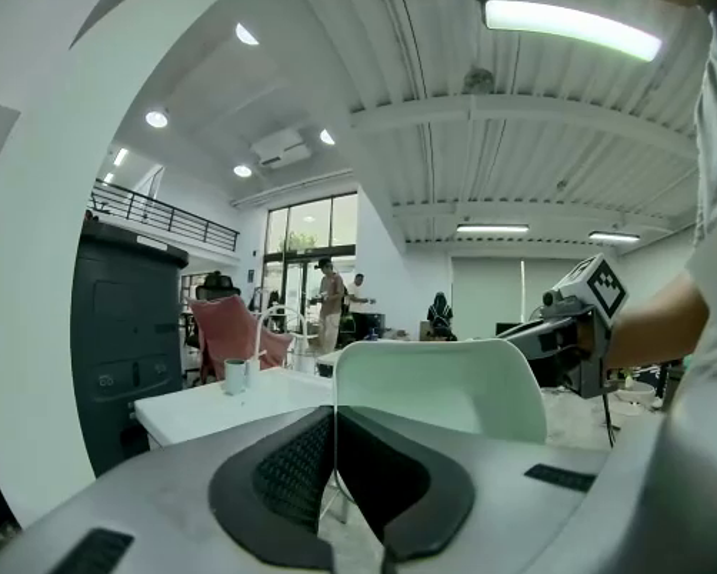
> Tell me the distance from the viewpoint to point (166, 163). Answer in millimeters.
3802
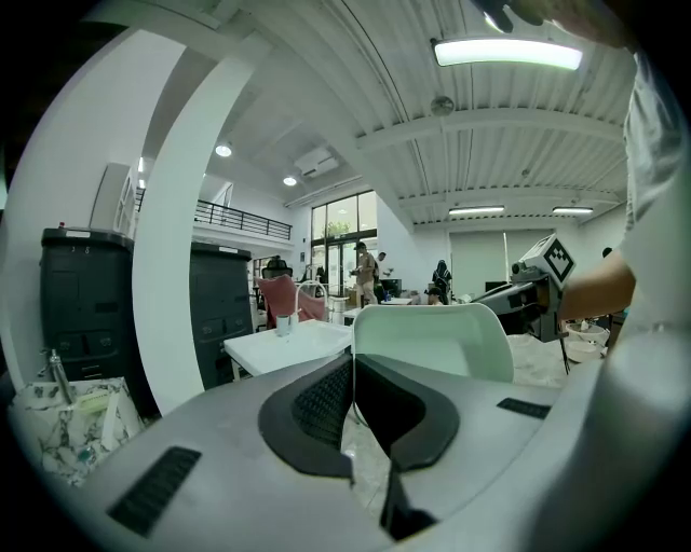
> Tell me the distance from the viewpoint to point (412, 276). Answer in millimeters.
4876
